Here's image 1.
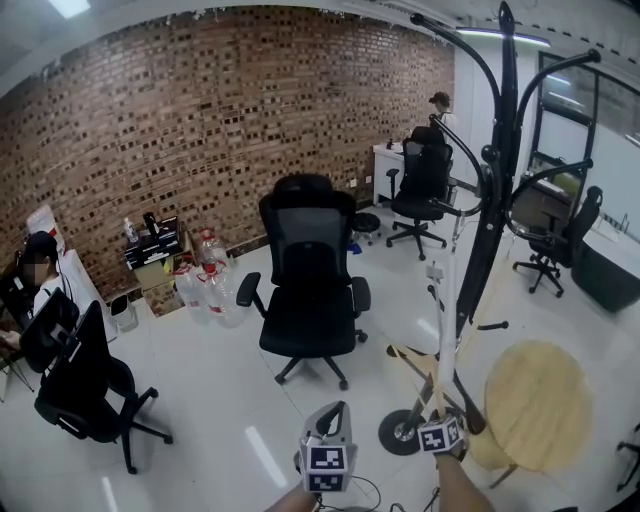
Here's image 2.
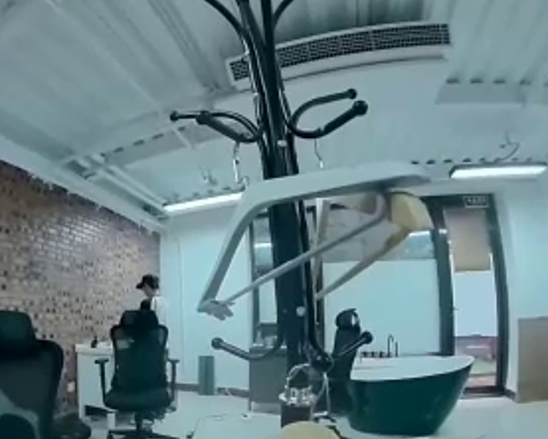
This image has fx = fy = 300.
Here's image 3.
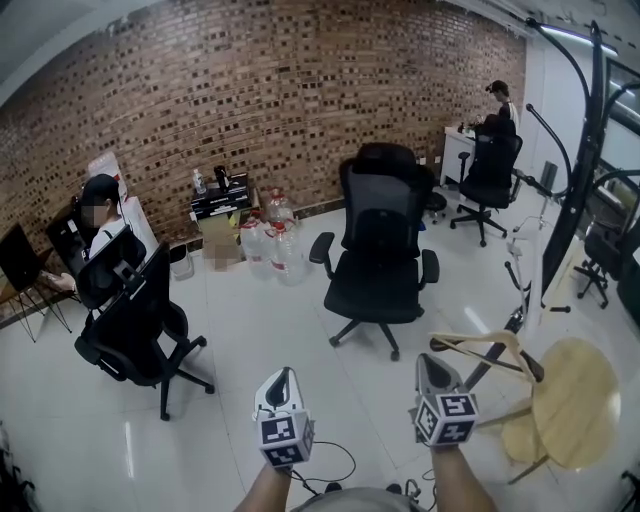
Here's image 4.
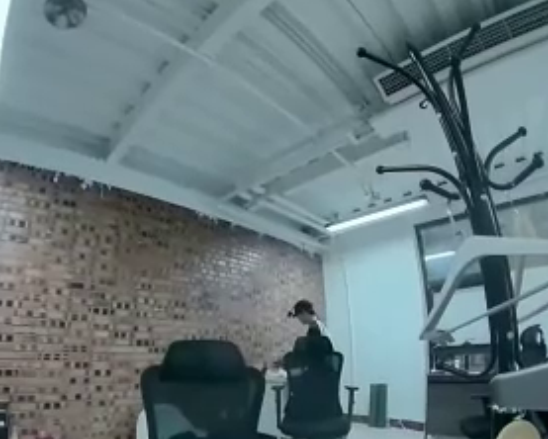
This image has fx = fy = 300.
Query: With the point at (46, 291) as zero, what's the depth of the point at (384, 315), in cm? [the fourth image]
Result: 353 cm
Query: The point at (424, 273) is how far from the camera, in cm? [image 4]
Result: 577 cm
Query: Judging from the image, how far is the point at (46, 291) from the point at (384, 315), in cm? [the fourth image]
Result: 562 cm
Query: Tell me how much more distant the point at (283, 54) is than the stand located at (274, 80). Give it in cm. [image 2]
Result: 195 cm
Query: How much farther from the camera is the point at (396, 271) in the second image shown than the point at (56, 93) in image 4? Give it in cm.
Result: 323 cm
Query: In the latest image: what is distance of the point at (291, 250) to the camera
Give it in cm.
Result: 596 cm
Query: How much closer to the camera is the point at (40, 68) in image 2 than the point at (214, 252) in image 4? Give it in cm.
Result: 191 cm
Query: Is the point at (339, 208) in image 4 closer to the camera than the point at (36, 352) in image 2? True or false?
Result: false
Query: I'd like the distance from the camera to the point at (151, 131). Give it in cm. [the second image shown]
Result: 339 cm
